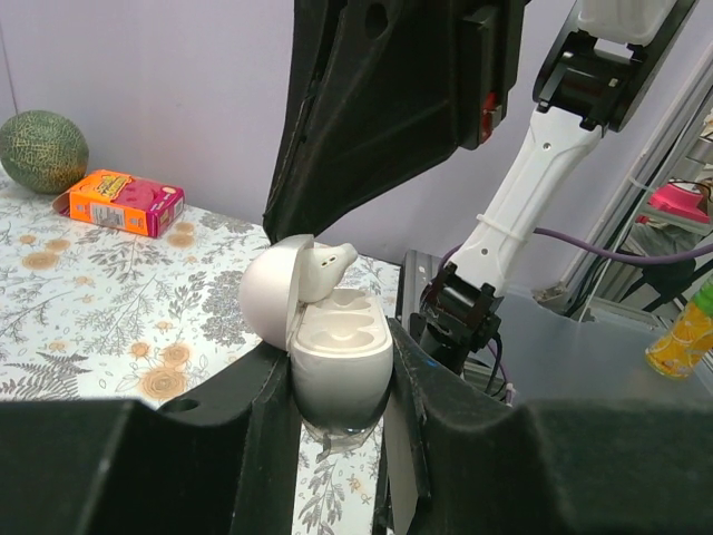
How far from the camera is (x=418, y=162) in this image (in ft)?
0.549

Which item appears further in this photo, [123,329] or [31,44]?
[31,44]

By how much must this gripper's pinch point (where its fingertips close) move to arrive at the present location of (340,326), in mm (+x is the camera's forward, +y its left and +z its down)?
(-42, 0, -5)

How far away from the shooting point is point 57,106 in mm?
756

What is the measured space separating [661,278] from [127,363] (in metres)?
1.871

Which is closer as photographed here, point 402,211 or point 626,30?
point 626,30

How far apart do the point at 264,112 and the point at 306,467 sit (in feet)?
1.780

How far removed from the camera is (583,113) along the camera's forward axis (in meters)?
0.414

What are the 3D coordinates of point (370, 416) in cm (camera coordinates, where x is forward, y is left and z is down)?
(9.8, -0.5, 3.2)

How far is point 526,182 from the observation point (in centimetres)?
43.2

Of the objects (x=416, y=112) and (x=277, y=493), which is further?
(x=416, y=112)

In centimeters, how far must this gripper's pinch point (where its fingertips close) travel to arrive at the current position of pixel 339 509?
30.6

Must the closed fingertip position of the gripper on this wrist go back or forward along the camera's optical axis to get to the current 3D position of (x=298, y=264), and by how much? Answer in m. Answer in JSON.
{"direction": "back", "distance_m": 0.036}

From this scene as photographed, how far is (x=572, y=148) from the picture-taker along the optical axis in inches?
16.26

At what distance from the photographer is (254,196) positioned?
788mm

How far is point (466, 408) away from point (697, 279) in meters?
2.042

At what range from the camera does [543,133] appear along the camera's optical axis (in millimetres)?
424

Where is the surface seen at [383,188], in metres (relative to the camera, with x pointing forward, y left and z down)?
(0.167, -0.014, -0.032)

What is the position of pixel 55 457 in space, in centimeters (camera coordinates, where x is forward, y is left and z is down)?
(3.1, 2.1, 1.3)

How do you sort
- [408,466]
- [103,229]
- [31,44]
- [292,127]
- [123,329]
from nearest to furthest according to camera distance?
[408,466], [292,127], [123,329], [103,229], [31,44]

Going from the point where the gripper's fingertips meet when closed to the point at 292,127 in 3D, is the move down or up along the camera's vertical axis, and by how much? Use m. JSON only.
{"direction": "up", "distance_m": 0.067}

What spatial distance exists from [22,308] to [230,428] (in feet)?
1.826

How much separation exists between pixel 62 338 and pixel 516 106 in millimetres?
674

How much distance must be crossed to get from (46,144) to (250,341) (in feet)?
1.396

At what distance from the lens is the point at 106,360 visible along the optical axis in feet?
1.499

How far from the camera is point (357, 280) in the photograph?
0.697m

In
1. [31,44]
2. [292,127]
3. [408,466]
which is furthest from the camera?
[31,44]
